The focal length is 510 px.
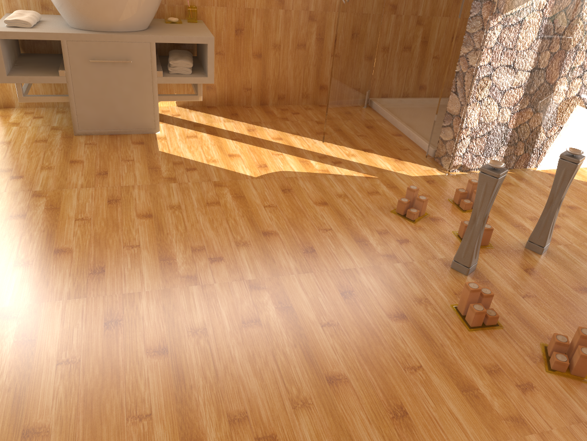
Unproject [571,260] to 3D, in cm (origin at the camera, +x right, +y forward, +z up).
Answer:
(122, 224, -18)

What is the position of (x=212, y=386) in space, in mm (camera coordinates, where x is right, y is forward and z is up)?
(-236, 1482, -484)

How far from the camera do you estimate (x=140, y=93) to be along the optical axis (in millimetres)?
2930

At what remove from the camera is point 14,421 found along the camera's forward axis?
1.33 m

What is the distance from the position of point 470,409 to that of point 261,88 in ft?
8.93

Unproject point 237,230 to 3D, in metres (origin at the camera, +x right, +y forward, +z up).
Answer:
(-0.25, 2.22, -0.04)

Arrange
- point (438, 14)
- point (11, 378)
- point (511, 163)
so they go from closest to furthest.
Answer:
point (11, 378) → point (511, 163) → point (438, 14)

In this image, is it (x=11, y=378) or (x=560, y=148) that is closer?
(x=11, y=378)

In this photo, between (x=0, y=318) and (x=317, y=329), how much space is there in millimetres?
1034

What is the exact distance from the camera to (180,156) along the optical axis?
2827 millimetres

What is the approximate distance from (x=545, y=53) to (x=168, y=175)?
6.81 feet

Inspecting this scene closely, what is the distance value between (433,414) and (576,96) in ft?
7.39

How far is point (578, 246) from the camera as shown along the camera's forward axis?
236 cm

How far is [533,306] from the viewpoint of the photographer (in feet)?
6.36

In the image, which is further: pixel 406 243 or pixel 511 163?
pixel 511 163

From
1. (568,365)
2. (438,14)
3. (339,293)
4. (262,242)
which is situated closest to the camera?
(568,365)

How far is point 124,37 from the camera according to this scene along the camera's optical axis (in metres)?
2.76

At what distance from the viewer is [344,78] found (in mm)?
3156

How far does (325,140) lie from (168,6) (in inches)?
51.2

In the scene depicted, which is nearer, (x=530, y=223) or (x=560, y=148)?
(x=530, y=223)

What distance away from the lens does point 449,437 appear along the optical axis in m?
1.40

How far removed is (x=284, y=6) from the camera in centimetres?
339

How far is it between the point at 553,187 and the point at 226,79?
2.25 metres
